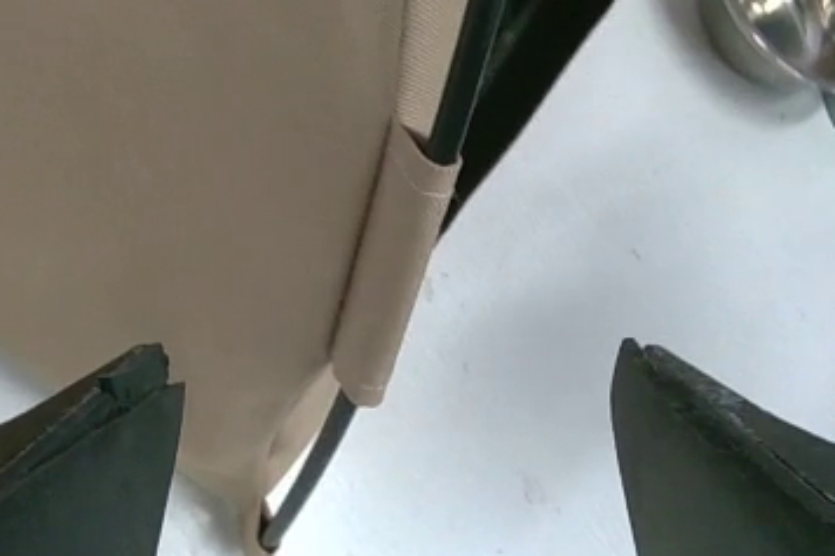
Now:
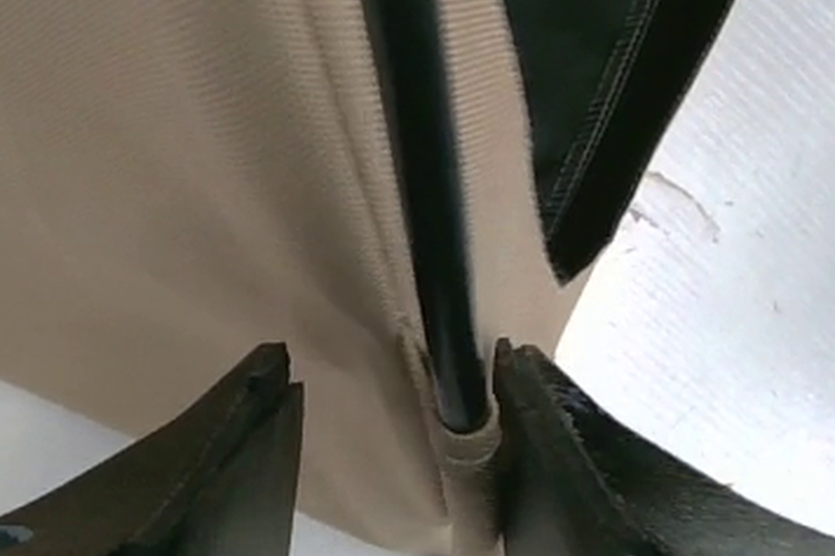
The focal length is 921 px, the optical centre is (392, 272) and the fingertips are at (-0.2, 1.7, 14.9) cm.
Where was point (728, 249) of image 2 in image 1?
[437, 310]
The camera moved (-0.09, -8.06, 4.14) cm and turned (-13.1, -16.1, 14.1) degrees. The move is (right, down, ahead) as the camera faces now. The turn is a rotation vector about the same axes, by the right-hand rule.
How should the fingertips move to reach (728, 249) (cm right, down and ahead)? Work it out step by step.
In image 1: (437, 310)
Lens distortion: small
Without the rotation = (437, 310) rotated by (13.1, 16.1, -14.1) degrees = (691, 47)
Parallax in y = 47 - 249 = -202 px
Pixels from centre = 47 - 272 = -225 px
Depth = (focal length × move down - pixels from centre × move ahead) / parallax = (921 × (-8.06) - (-225) × 4.14) / (-202) = (-7423.26 - (-931.5)) / (-202) = -6491.76 / (-202) = 32.1 cm
Right of the camera = (x - centre x) × depth / focal length = (728 - 392) × 32.1 / 921 = 11.7 cm
Down from the camera = (y - centre y) × depth / focal length = (249 - 272) × 32.1 / 921 = -0.8 cm
From the fingertips = (right, down, depth) - fingertips = (11.7, -0.8, 32.1) - (-0.2, 1.7, 14.9) = (11.9, -2.5, 17.2) cm
Between the fingers? no
